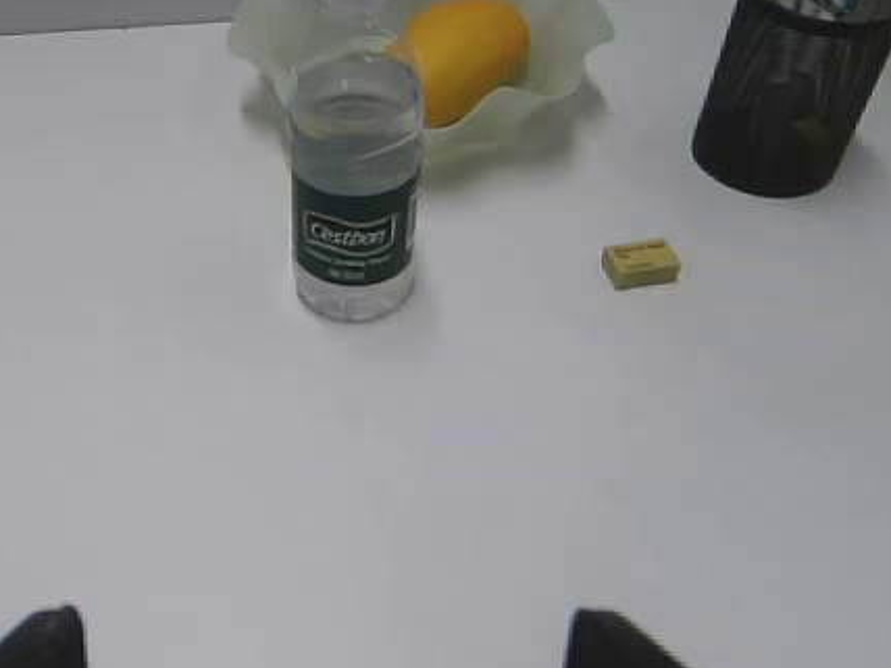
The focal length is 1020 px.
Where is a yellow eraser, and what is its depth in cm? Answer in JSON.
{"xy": [646, 263], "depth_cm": 49.6}
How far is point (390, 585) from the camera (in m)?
0.385
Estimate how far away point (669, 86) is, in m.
0.632
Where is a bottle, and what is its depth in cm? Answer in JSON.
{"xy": [354, 103], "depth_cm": 40.6}
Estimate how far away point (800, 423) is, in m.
0.438
